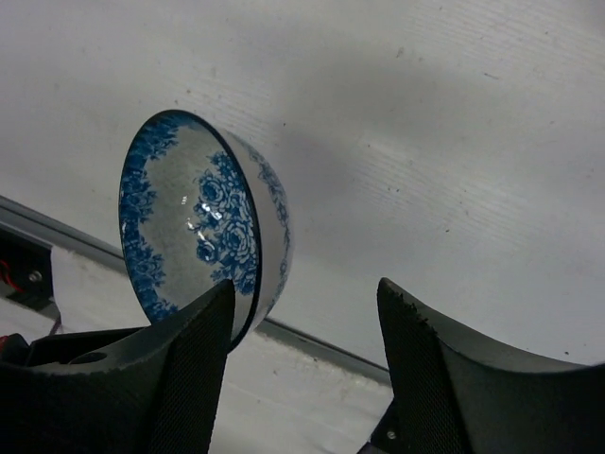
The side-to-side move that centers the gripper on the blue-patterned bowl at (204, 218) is 0.059 m to the left.
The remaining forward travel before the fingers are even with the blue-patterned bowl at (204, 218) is 0.061 m.
